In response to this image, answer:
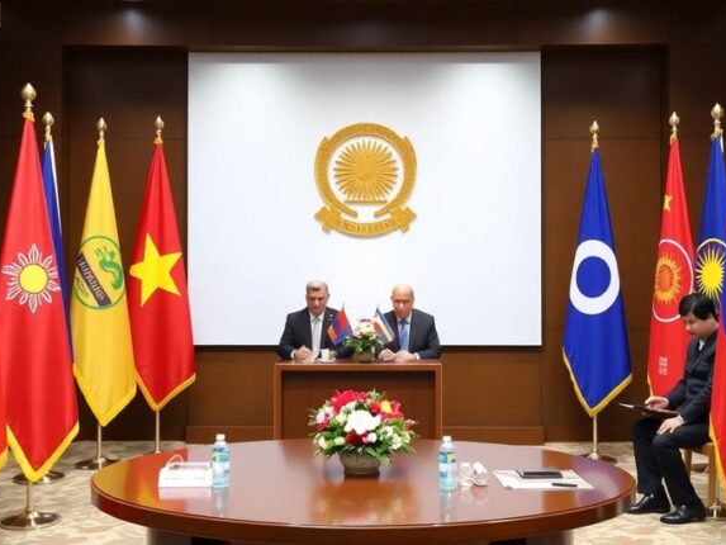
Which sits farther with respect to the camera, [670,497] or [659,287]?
[659,287]

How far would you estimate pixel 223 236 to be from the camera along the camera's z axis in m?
8.40

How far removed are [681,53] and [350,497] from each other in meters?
6.22

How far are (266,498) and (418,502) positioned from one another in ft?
1.67

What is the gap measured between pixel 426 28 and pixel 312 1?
987mm

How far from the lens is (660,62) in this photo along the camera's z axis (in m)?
8.56

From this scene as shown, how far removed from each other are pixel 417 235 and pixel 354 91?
1348 millimetres

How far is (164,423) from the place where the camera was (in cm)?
851

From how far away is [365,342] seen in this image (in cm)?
642

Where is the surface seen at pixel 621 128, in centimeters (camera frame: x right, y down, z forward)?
(225, -125, 857)

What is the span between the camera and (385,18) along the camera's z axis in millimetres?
8304

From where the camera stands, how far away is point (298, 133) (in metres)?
8.43

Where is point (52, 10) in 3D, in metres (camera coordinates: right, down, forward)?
(-2.61, -2.20, 8.27)

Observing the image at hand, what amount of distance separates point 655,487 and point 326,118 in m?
4.19

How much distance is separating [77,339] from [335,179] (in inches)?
101

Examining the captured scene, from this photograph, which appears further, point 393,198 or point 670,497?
point 393,198

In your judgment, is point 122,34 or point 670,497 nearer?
point 670,497

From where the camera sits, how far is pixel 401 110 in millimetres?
8452

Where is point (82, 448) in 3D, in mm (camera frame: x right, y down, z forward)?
(-2344, 1469, 8242)

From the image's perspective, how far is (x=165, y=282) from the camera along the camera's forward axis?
25.1 ft

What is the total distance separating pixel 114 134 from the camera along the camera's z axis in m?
8.56
